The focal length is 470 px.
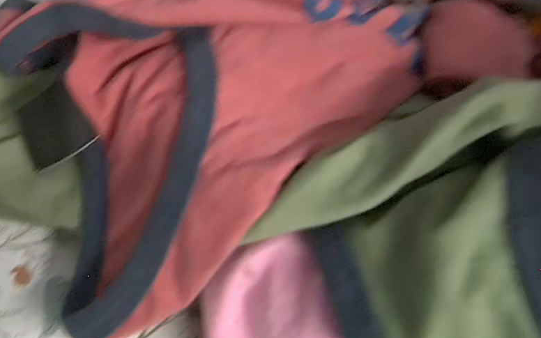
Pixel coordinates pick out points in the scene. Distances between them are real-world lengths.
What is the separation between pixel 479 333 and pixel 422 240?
29 millimetres

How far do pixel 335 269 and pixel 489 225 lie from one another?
5.3 centimetres

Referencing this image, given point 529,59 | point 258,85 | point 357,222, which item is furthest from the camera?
point 529,59

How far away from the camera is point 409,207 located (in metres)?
0.204

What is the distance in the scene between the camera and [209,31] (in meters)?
0.237

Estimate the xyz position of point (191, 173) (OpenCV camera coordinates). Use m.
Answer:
(-0.037, 0.002, 0.215)

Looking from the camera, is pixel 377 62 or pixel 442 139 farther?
pixel 377 62

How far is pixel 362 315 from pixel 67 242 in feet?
0.531

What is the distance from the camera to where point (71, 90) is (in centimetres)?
23.7

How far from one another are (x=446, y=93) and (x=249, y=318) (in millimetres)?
133

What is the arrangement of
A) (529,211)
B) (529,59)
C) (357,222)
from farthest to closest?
(529,59) > (357,222) > (529,211)

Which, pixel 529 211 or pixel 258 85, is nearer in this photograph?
pixel 529 211

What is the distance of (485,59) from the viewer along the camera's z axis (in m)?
0.254

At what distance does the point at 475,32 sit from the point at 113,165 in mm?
186

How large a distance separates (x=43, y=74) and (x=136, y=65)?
0.065m

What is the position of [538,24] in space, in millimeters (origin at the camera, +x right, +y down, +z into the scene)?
(125, -70, 278)

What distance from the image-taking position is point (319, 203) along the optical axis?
20.9cm

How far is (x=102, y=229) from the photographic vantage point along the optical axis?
0.235 metres

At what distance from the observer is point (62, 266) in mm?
257

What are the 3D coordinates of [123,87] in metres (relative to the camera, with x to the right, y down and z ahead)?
(-0.078, -0.040, 0.241)

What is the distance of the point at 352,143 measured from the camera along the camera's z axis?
0.687ft

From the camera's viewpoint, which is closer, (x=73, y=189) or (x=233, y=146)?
(x=233, y=146)

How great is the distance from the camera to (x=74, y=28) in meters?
0.235
